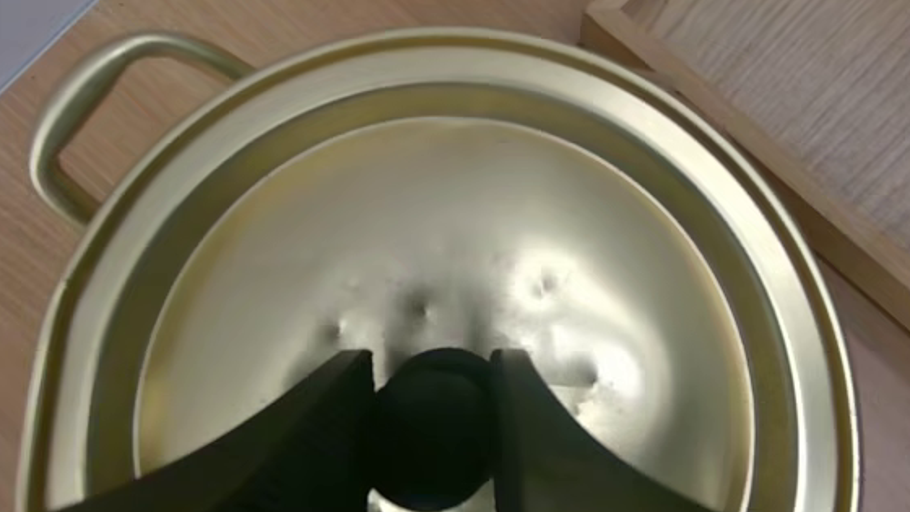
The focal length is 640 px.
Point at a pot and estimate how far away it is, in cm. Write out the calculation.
Position in the image: (397, 195)
Edges: (77, 253), (840, 340)
Span in pixels = sqrt((840 - 77)**2 + (340 - 253)**2) = 768 px
True span ~ 16.6 cm
Depth = focal length * true span / span in pixels = 640 * 16.6 / 768 = 13.8 cm
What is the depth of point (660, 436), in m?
0.14
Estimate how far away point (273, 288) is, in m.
0.14
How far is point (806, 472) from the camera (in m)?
0.13
